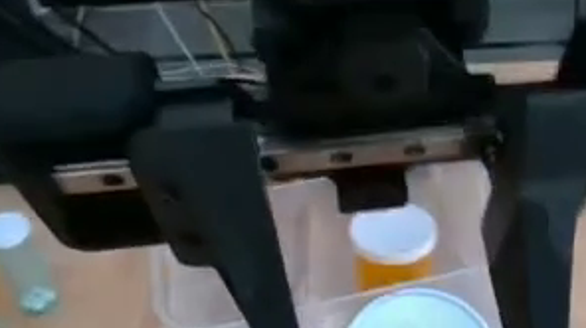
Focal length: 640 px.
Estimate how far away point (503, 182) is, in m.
0.17
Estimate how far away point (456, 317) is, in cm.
10.3
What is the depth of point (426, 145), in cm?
16.8
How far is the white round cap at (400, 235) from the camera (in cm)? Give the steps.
Actual size: about 4.4 cm
Endpoints: (353, 244), (437, 229)
Apparent size = sqrt((437 - 353)^2 + (244 - 229)^2) = 85 px
Depth = focal length * actual size / apparent size = 640 * 4.4 / 85 = 33.1 cm
